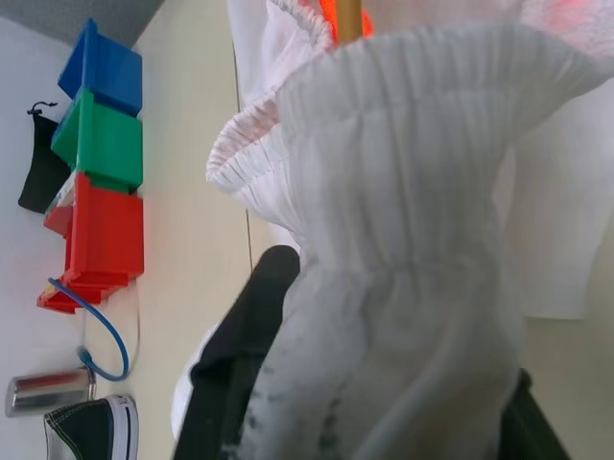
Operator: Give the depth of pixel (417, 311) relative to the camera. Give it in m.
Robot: 0.075 m
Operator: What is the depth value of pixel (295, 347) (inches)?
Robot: 2.9 in
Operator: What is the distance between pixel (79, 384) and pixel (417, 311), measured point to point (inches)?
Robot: 20.7 in
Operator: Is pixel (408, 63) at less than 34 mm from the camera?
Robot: nope
